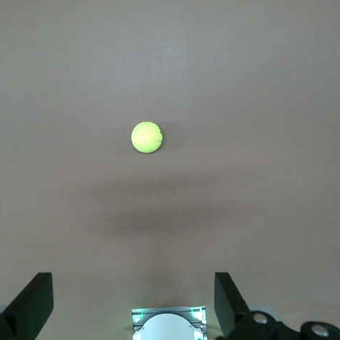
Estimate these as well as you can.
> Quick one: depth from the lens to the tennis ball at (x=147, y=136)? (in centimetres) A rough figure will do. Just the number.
57
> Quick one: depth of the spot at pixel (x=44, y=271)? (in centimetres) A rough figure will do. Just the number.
68
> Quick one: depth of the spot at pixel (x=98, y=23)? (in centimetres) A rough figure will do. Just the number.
56
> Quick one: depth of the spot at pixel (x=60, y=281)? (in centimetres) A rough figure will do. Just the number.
68
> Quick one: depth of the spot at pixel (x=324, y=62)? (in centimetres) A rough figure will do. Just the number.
59
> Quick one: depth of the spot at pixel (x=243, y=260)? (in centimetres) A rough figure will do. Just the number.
68
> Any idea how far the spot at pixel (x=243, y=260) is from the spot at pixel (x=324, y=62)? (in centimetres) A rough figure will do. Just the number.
47
